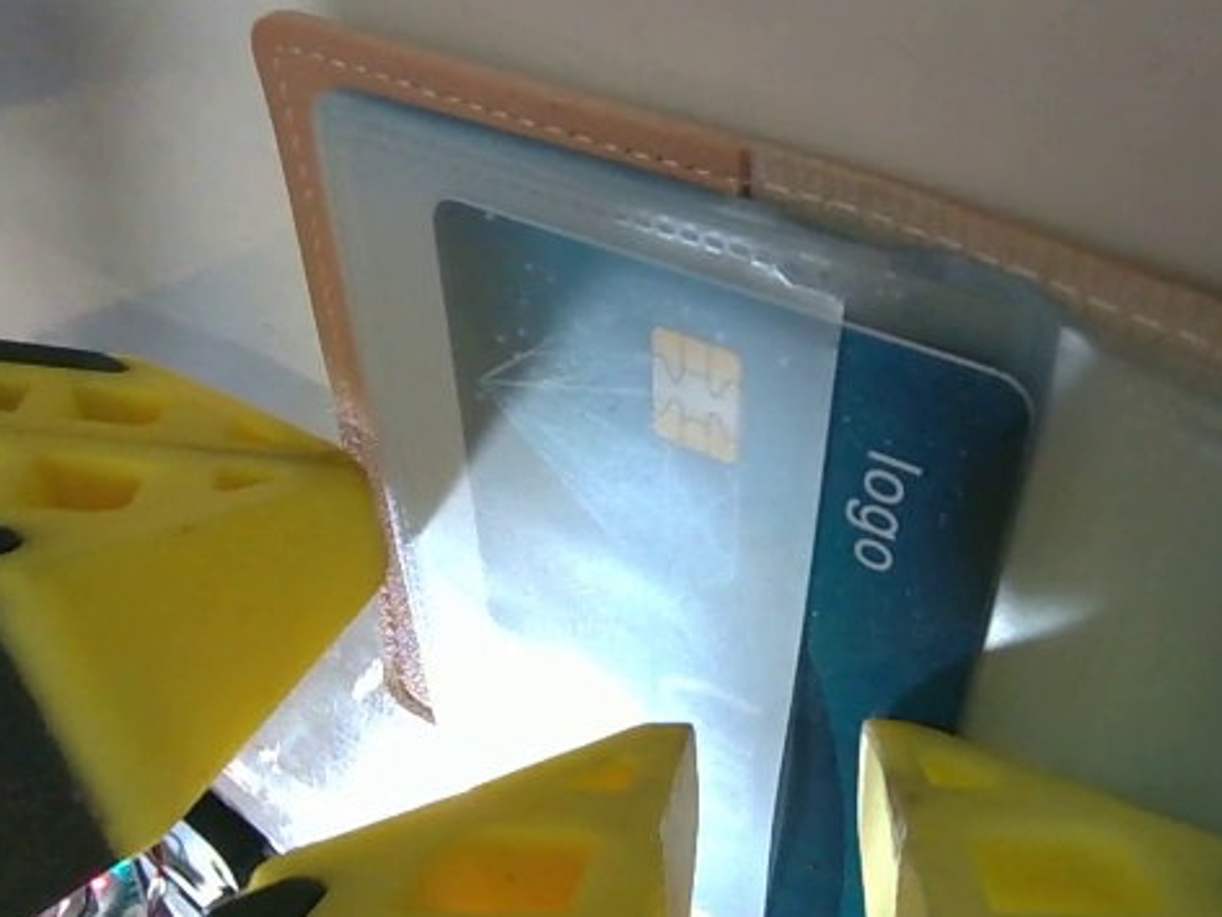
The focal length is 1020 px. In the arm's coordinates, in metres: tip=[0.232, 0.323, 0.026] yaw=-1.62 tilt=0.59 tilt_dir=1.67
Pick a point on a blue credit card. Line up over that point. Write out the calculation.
Blue credit card: pixel (832, 537)
Spot straight below the gripper: (822, 722)
Offset right in the image: about 0.000 m
Offset up in the image: about 0.022 m
Image right, in the arm's axes = (cos(yaw), sin(yaw)) = (cos(-1.62), sin(-1.62)) = (-0.049, -0.999)
Image up, in the arm's axes = (-sin(yaw), cos(yaw)) = (0.999, -0.049)
Move = offset right * image right + offset up * image up = 0.000 * (-0.049, -0.999) + 0.022 * (0.999, -0.049) = (0.022, -0.001) m
New position = tip + move = (0.232, 0.323) + (0.022, -0.001) = (0.254, 0.322) m
Length of the move = sqrt(0.022^2 + (-0.001)^2) = 0.022 m
Lined up before moving (within 0.02 m)? 0.022 >= 0.02, so no
